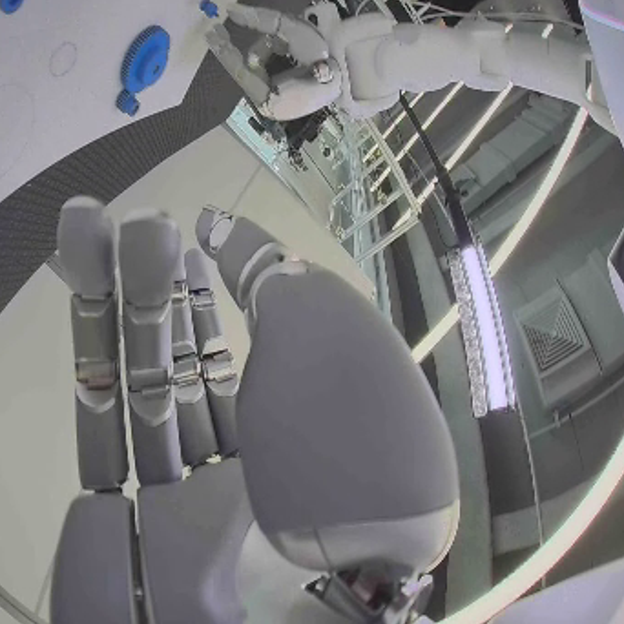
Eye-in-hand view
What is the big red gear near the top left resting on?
The gear is blue, on a white surface.
Estimate the distance between the camera and point (274, 194). Use inches.
44.1
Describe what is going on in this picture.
A grey robotic hand with jointed fingers fills much of the view, with its palm and thumb closest to the camera. Another robot arm and hand reach in at the top, near a pale surface holding toothed plastic parts. The room behind has bright strip lights and metal framing, and the wide lens makes it look curved.
What distance separates the gear at (145, 57) from the camera? Use inches.
5.7
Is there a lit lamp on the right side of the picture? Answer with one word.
Yes
